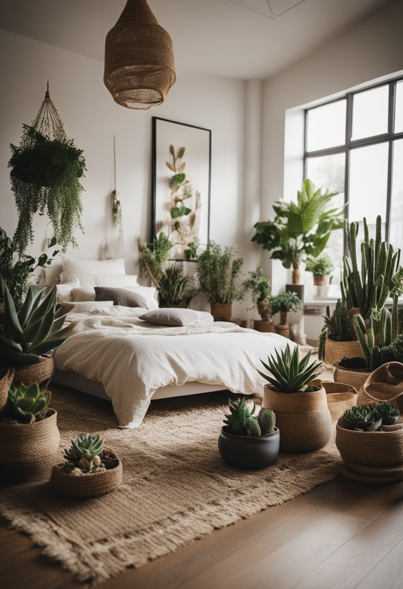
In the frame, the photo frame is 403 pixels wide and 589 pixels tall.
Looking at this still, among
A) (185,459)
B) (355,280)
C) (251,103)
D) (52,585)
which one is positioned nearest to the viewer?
(52,585)

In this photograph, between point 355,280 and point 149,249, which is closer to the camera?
point 355,280

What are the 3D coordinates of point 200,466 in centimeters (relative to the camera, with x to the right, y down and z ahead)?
(-1, 86, 246)

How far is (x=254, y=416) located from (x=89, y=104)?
4.91 m

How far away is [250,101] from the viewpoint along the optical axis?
294 inches

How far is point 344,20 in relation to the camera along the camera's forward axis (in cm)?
581

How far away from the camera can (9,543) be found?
1.72 metres

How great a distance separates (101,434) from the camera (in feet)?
9.53

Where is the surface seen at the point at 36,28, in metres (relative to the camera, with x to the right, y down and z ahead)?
(-1.82, -2.92, 5.39)

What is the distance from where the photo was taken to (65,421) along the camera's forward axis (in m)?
3.18

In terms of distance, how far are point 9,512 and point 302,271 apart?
600cm

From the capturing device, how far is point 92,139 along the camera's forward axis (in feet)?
20.0

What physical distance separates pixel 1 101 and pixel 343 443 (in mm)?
5034

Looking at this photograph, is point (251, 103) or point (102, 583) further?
point (251, 103)

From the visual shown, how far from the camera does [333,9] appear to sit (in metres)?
5.48

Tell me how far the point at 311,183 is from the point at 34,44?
3845 mm

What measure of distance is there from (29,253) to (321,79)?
4441 millimetres

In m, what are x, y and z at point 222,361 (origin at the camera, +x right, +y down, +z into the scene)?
(0.14, 0.47, 3.43)

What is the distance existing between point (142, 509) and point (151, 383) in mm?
1128

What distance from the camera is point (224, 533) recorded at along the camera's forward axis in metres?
1.84

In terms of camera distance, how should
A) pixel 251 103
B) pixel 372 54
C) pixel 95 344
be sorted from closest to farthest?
pixel 95 344, pixel 372 54, pixel 251 103

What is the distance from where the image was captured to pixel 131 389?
304 centimetres

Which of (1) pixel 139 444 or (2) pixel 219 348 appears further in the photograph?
(2) pixel 219 348
